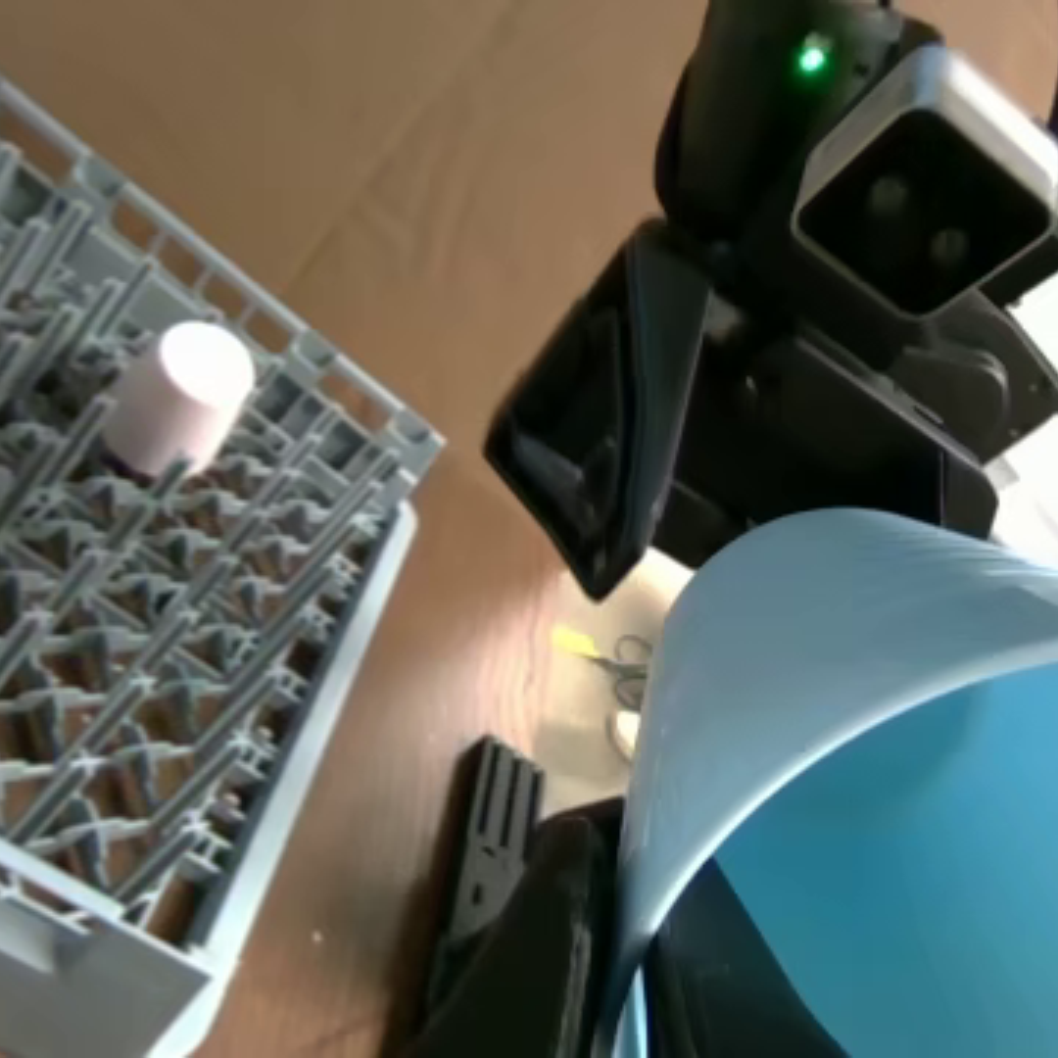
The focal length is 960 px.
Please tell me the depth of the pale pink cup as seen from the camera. 55 centimetres.
